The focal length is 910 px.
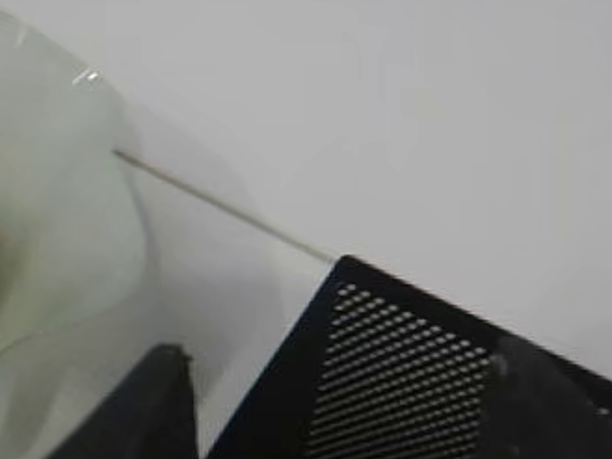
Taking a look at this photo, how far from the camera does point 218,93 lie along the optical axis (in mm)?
381

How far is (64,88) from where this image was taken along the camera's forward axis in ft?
0.999

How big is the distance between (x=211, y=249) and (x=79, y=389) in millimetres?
68

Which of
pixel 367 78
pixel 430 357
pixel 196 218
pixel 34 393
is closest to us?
pixel 430 357

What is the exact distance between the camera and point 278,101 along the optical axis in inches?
14.99

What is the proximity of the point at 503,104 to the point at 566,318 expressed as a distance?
0.369 ft

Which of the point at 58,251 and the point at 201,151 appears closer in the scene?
the point at 58,251

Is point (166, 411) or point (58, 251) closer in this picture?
point (166, 411)

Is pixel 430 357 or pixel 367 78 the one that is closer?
pixel 430 357

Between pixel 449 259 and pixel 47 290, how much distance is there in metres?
0.140

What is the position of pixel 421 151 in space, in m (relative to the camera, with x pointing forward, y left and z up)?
(0.370, -0.047, 0.032)

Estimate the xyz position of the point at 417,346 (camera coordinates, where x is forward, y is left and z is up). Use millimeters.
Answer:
(194, -24, -25)

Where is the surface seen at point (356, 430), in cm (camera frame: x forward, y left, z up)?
(22.4, -1.2, -4.8)

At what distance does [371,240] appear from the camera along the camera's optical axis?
1.104ft

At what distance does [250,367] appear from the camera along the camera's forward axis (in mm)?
297

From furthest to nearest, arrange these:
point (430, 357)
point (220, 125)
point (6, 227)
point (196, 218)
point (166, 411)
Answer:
point (220, 125) > point (196, 218) > point (6, 227) > point (430, 357) > point (166, 411)

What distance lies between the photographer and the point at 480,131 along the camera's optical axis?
14.99 inches

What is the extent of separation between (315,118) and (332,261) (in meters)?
0.075

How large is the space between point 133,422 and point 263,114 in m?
0.287

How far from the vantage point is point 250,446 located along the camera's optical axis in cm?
18.4

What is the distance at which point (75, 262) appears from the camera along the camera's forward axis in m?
0.275

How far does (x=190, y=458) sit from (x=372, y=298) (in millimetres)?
83

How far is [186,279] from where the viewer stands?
31.7 centimetres
